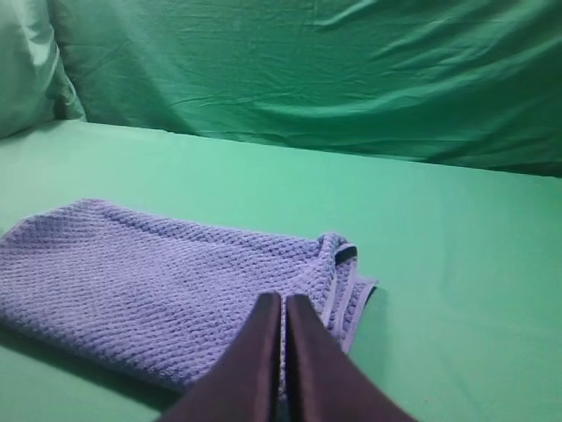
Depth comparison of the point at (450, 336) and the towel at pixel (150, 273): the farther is the towel at pixel (150, 273).
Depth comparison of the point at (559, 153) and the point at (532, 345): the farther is the point at (559, 153).
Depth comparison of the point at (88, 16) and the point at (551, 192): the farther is the point at (88, 16).
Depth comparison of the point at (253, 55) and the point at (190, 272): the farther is the point at (253, 55).
